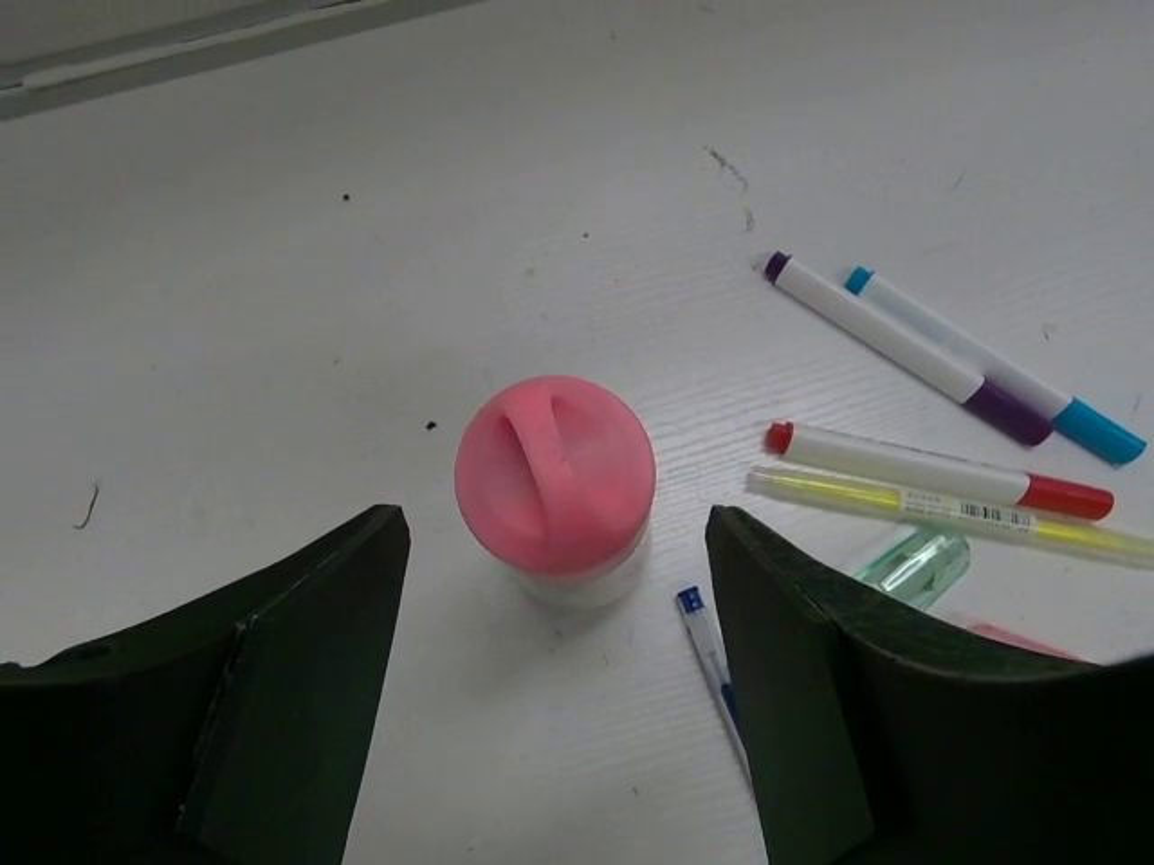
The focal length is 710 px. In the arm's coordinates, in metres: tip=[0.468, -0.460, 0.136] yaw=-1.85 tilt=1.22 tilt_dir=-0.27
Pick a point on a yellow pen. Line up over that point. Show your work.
Yellow pen: at (806, 487)
Spot straight below the gripper: (554, 519)
Error right in the image ≈ 0.086 m
Error up in the image ≈ 0.035 m
Image right, in the arm's axes = (cos(yaw), sin(yaw)) = (cos(-1.85), sin(-1.85)) = (-0.276, -0.961)
Image up, in the arm's axes = (-sin(yaw), cos(yaw)) = (0.961, -0.276)
Move = error right × image right + error up × image up = 0.086 × (-0.276, -0.961) + 0.035 × (0.961, -0.276) = (0.010, -0.092) m
Target = tip + move = (0.468, -0.460) + (0.010, -0.092) = (0.478, -0.552) m
Length of the move = √(0.010² + (-0.092)²) = 0.093 m
Lined up before moving (within 0.02 m)? 0.093 ≥ 0.02, so no
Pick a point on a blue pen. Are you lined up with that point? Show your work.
Blue pen: at (704, 631)
Spot straight below the gripper: (554, 519)
Error right in the image ≈ 0.046 m
Error up in the image ≈ -0.016 m
Image right, in the arm's axes = (cos(yaw), sin(yaw)) = (cos(-1.85), sin(-1.85)) = (-0.276, -0.961)
Image up, in the arm's axes = (-sin(yaw), cos(yaw)) = (0.961, -0.276)
Move = error right × image right + error up × image up = 0.046 × (-0.276, -0.961) + (-0.016) × (0.961, -0.276) = (-0.028, -0.040) m
Target = tip + move = (0.468, -0.460) + (-0.028, -0.040) = (0.440, -0.500) m
Length of the move = √((-0.028)² + (-0.040)²) = 0.049 m
Lined up (within 0.02 m)? 0.049 ≥ 0.02, so no
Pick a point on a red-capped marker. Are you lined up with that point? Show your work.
Red-capped marker: at (806, 446)
Spot straight below the gripper: (554, 519)
Error right in the image ≈ 0.087 m
Error up in the image ≈ 0.050 m
Image right, in the arm's axes = (cos(yaw), sin(yaw)) = (cos(-1.85), sin(-1.85)) = (-0.276, -0.961)
Image up, in the arm's axes = (-sin(yaw), cos(yaw)) = (0.961, -0.276)
Move = error right × image right + error up × image up = 0.087 × (-0.276, -0.961) + 0.050 × (0.961, -0.276) = (0.024, -0.097) m
Target = tip + move = (0.468, -0.460) + (0.024, -0.097) = (0.492, -0.557) m
Length of the move = √(0.024² + (-0.097)²) = 0.100 m
Lined up (within 0.02 m)? 0.100 ≥ 0.02, so no
